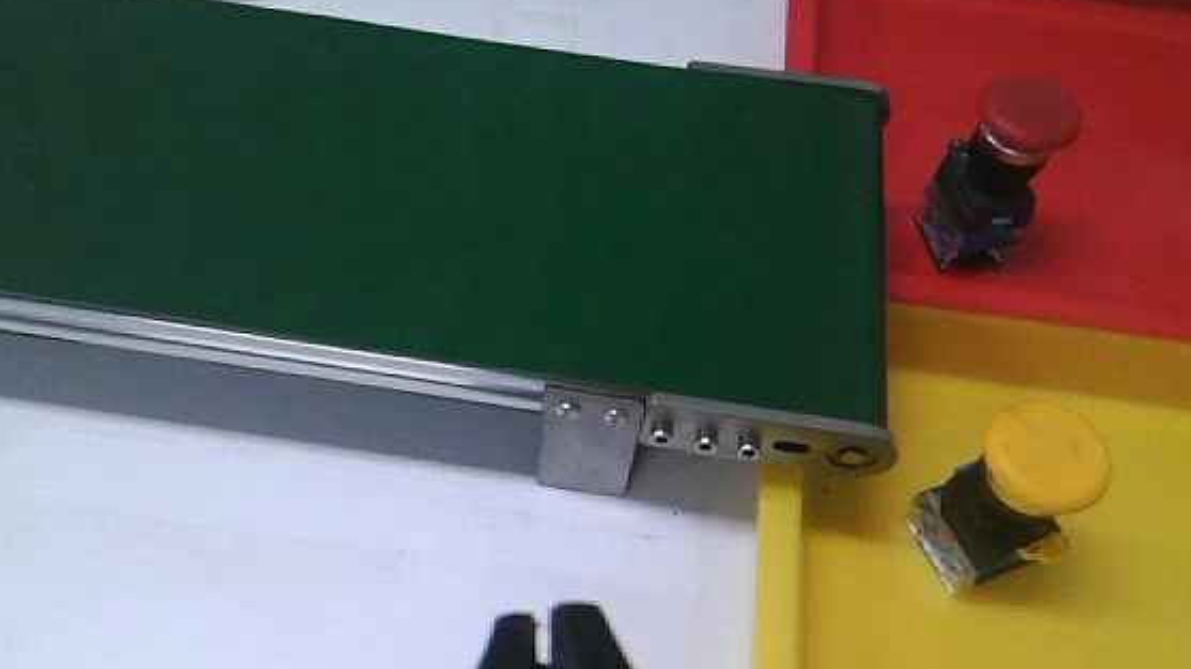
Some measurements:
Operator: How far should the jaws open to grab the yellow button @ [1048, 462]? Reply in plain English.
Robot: To grasp the yellow button @ [1048, 462], the gripper must open about 1.5 in.
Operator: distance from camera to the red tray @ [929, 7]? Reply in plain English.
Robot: From the lens, the red tray @ [929, 7] is about 21.2 in away.
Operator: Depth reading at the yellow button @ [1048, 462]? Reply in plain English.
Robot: In this image, the depth of the yellow button @ [1048, 462] is roughly 12.8 in.
